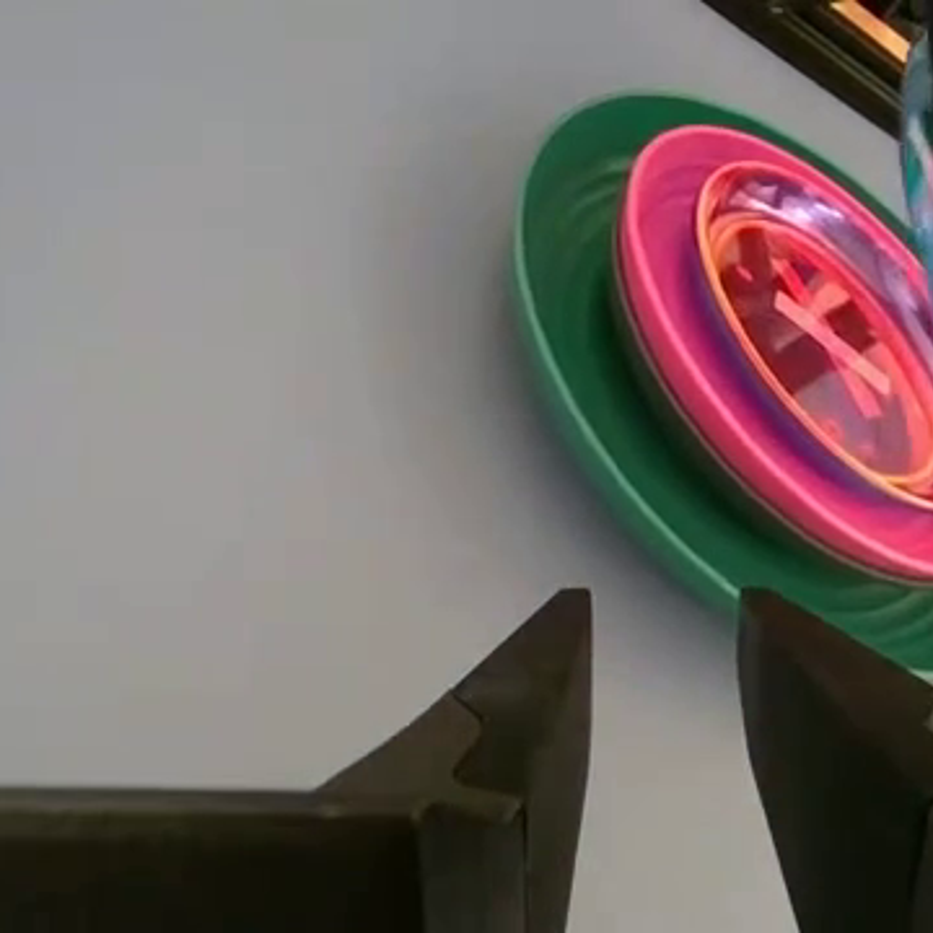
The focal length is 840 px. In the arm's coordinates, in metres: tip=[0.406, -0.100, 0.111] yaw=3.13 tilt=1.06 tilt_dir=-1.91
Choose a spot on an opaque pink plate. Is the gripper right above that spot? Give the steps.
Opaque pink plate: pixel (659, 247)
Spot straight below the gripper: (390, 804)
Error right in the image ≈ 0.051 m
Error up in the image ≈ 0.170 m
Image right, in the arm's axes = (cos(yaw), sin(yaw)) = (cos(3.13), sin(3.13)) = (-1.000, 0.012)
Image up, in the arm's axes = (-sin(yaw), cos(yaw)) = (-0.012, -1.000)
Move = error right · image right + error up · image up = 0.051 · (-1.000, 0.012) + 0.170 · (-0.012, -1.000) = (-0.053, -0.169) m
New position = tip + move = (0.406, -0.100) + (-0.053, -0.169) = (0.353, -0.269) m
Length of the move = √((-0.053)² + (-0.169)²) = 0.177 m
Lined up (within 0.02 m)? 0.177 ≥ 0.02, so no
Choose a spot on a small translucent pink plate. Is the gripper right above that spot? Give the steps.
Small translucent pink plate: pixel (822, 327)
Spot straight below the gripper: (390, 804)
Error right in the image ≈ 0.137 m
Error up in the image ≈ 0.188 m
Image right, in the arm's axes = (cos(yaw), sin(yaw)) = (cos(3.13), sin(3.13)) = (-1.000, 0.012)
Image up, in the arm's axes = (-sin(yaw), cos(yaw)) = (-0.012, -1.000)
Move = error right · image right + error up · image up = 0.137 · (-1.000, 0.012) + 0.188 · (-0.012, -1.000) = (-0.139, -0.186) m
New position = tip + move = (0.406, -0.100) + (-0.139, -0.186) = (0.267, -0.286) m
Length of the move = √((-0.139)² + (-0.186)²) = 0.232 m
Lined up (within 0.02 m)? 0.232 ≥ 0.02, so no
